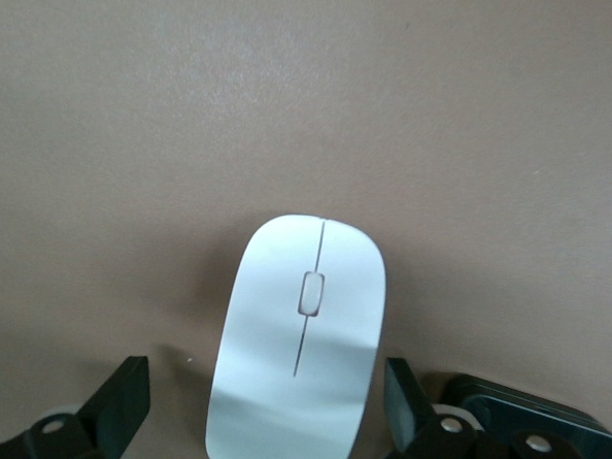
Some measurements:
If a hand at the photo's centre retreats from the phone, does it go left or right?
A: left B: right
A
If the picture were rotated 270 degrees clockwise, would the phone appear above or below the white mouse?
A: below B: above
B
